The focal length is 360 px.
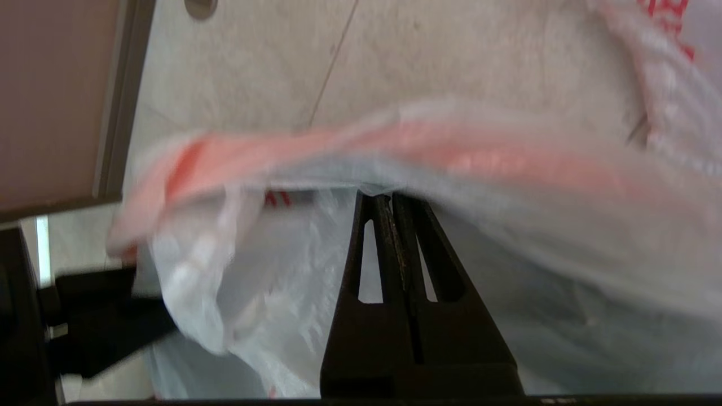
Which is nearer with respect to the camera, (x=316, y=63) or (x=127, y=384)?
(x=316, y=63)

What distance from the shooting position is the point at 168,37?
1.713 feet

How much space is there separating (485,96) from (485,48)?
4.6cm

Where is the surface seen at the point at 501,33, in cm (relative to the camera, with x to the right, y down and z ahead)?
(13.5, -16.5, 34.7)

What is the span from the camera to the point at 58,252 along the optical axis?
0.754 metres

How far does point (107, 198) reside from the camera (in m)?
0.616

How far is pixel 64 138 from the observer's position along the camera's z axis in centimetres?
53.4

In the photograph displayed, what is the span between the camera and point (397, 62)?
0.395 metres

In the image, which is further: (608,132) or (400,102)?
(400,102)

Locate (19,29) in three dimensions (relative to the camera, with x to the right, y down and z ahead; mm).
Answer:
(-405, -209, 431)

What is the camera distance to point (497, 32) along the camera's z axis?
1.143 ft

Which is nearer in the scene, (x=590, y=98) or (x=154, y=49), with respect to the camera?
(x=590, y=98)

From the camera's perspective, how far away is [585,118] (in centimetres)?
32.9

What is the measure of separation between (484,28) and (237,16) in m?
0.312

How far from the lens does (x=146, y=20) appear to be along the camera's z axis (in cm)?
52.6

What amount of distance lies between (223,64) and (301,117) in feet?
0.466

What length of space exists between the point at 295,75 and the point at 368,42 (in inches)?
4.05

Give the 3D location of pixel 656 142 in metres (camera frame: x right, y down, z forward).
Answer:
(0.230, -0.048, 0.279)

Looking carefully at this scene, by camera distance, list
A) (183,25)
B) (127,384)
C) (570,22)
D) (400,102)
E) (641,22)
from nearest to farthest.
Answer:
(641,22)
(570,22)
(400,102)
(183,25)
(127,384)

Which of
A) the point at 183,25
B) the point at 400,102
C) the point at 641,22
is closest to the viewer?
the point at 641,22

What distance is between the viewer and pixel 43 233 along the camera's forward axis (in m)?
0.751

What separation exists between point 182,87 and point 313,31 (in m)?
0.231
